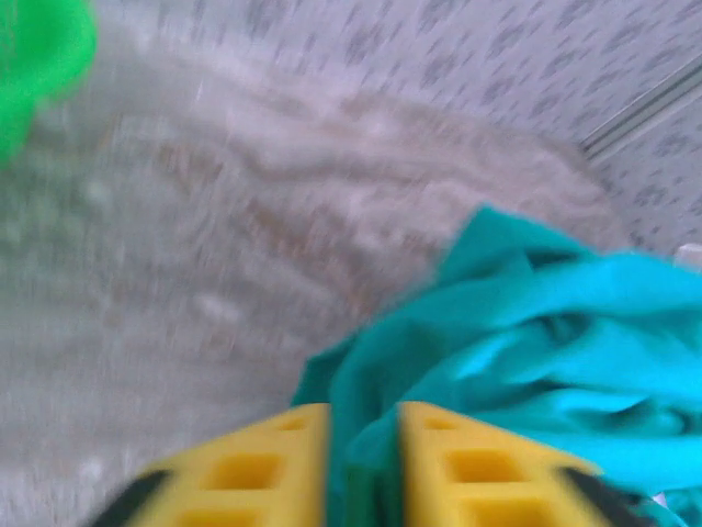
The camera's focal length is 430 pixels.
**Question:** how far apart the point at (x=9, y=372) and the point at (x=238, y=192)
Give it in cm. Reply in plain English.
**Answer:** The straight-line distance between the point at (x=9, y=372) and the point at (x=238, y=192) is 19cm.

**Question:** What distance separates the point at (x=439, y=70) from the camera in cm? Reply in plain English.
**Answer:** The z-distance from the camera to the point at (x=439, y=70) is 54cm.

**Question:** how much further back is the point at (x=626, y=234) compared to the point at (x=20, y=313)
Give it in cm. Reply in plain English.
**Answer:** Compared with the point at (x=20, y=313), the point at (x=626, y=234) is farther from the lens by 46cm.

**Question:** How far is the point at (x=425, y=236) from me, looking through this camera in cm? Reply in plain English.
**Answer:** From where the picture was taken, the point at (x=425, y=236) is about 43cm away.

